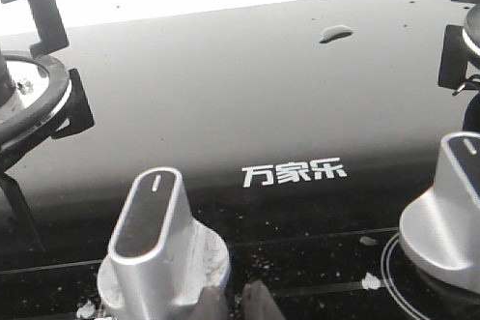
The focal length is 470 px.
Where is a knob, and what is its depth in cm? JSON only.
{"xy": [164, 256], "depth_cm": 12.8}
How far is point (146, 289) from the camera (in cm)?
12.7
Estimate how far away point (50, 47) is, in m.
0.36
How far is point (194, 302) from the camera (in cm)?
13.6
